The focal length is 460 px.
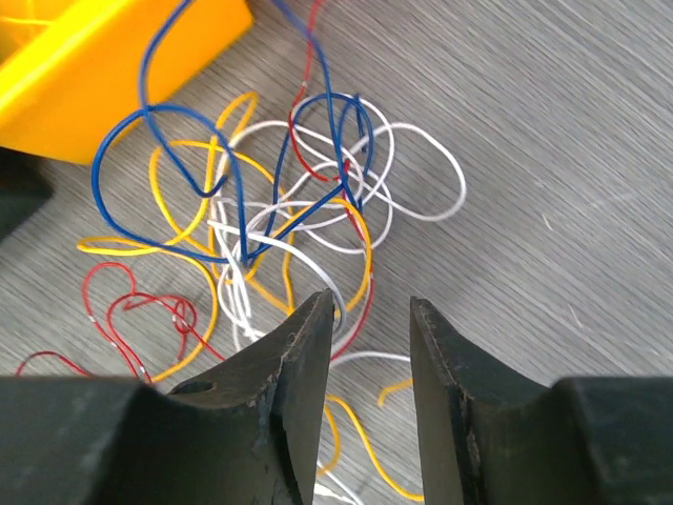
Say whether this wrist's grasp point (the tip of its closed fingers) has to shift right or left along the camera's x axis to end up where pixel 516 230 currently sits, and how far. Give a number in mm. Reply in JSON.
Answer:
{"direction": "right", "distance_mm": 75}

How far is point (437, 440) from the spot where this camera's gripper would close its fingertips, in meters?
0.075

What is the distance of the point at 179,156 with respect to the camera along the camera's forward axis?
21.8cm

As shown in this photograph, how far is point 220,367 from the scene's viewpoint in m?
0.090

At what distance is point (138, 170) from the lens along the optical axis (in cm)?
22.0

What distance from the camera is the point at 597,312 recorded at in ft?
0.687

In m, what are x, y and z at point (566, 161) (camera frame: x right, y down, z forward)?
(0.110, -0.043, 0.207)

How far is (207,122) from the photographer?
216mm

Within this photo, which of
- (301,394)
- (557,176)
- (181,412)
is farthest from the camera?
(557,176)

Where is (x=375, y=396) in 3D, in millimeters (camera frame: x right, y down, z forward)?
(19, 69, 218)

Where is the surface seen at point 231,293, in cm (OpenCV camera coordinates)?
(-4.9, 1.9, 22.0)

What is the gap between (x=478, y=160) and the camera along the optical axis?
0.210 meters

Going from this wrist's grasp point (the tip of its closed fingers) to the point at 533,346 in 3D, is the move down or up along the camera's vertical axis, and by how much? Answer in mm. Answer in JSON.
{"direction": "down", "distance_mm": 28}

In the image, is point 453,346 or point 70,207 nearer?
point 453,346

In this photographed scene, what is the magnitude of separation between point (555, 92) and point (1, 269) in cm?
27.3

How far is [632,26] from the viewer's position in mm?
202

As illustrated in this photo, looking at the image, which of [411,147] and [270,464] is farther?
[411,147]

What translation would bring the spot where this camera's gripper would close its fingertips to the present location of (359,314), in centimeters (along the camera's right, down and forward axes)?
(0.0, 1.2, 6.7)

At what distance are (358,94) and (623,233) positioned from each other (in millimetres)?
143

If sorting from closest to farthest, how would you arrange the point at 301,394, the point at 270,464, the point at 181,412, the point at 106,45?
the point at 181,412
the point at 270,464
the point at 301,394
the point at 106,45

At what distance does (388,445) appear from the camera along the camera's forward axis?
0.218 meters

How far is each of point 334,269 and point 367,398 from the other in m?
0.064

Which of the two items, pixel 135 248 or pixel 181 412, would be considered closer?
pixel 181 412

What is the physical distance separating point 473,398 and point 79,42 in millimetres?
147

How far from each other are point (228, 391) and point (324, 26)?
188 millimetres

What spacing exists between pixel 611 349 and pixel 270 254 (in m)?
0.171

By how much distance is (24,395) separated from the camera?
0.118 feet
